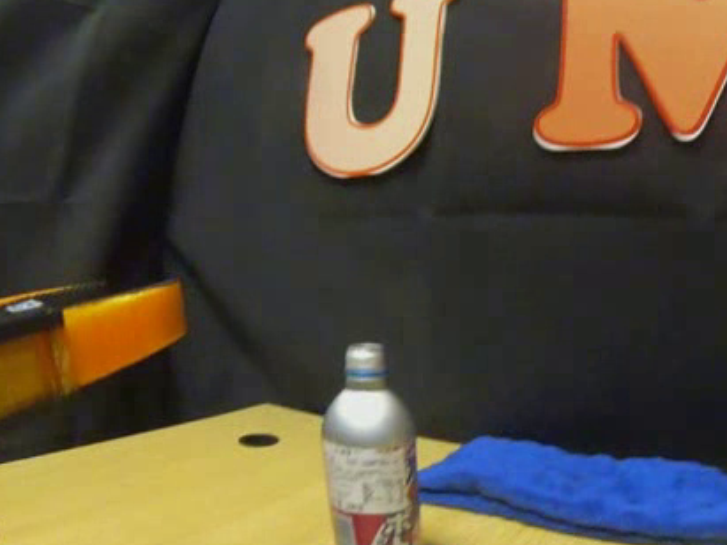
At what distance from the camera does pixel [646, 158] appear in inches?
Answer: 19.9
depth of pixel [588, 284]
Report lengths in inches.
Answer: 22.0
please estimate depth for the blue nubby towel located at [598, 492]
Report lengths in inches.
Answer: 17.5
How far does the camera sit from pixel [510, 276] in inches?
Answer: 24.6
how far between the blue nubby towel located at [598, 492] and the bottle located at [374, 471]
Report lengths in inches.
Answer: 9.6
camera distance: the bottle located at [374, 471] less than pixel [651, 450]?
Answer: yep
